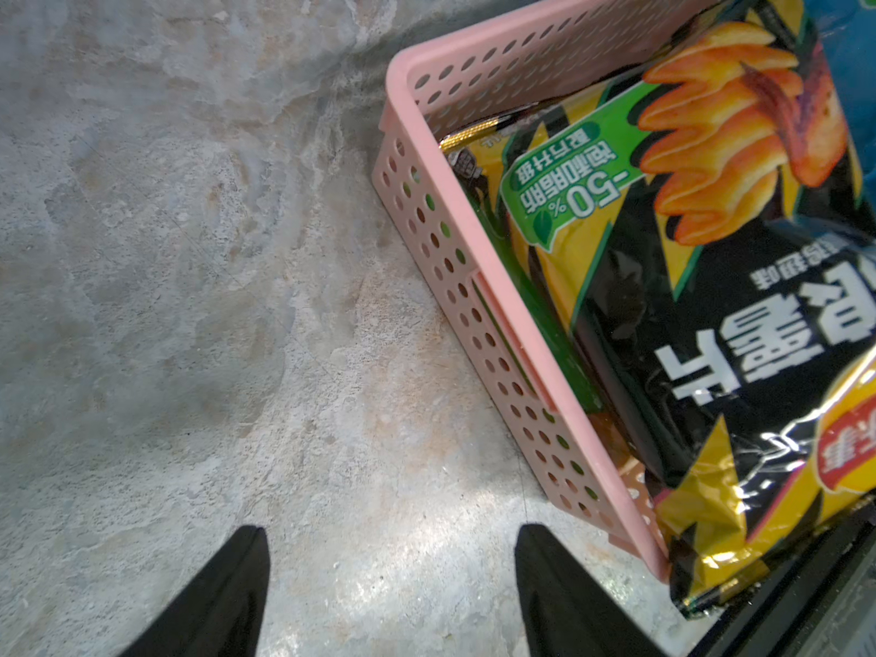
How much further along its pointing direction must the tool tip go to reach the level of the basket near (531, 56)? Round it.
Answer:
About 0.20 meters, forward only.
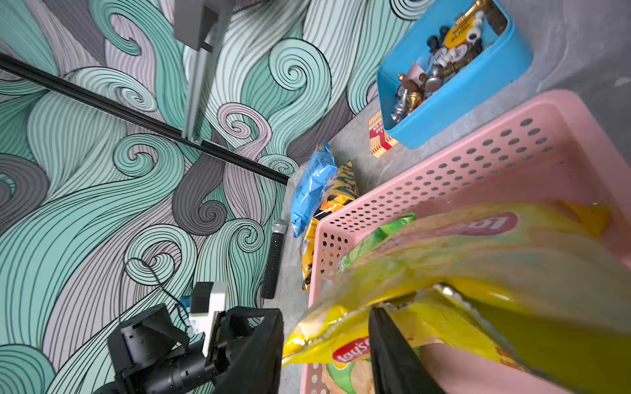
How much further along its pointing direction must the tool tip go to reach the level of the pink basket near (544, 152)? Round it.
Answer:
About 0.14 meters, forward only.
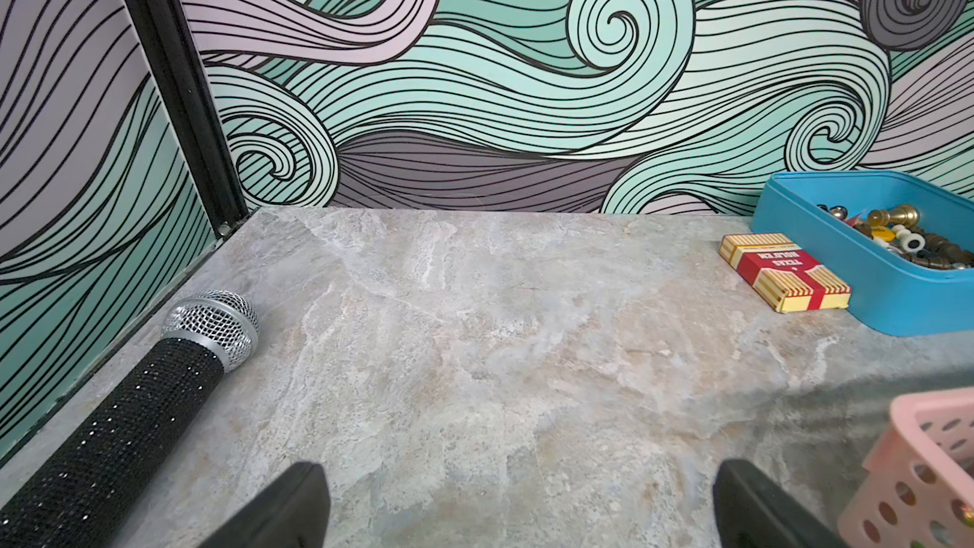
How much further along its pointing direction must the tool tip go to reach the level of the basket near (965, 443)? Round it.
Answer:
About 0.07 meters, forward only.
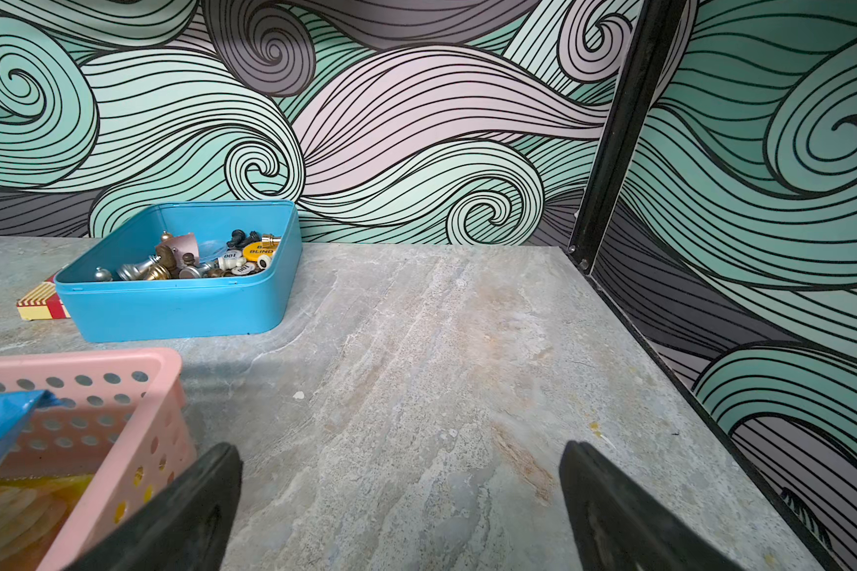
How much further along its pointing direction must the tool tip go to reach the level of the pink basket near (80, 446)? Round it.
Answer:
About 0.07 meters, forward only.
